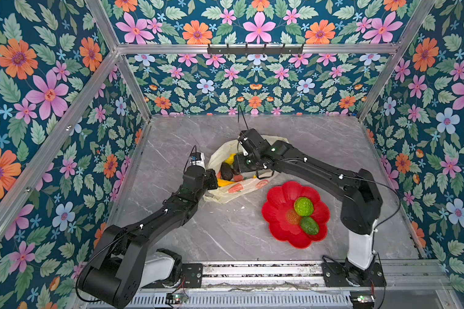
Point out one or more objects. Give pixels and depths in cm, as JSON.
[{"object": "aluminium mounting rail", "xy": [218, 285], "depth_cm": 73.8}, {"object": "black hook rail", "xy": [246, 50], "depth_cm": 93.9}]
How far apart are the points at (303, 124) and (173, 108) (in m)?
0.711
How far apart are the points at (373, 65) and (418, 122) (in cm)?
32.6
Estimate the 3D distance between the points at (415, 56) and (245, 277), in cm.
105.7
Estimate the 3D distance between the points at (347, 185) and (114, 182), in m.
0.939
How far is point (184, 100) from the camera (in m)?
1.187
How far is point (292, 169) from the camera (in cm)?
58.8
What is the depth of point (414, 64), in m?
0.894
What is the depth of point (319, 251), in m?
0.810
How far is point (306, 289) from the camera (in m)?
0.730
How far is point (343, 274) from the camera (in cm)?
75.1
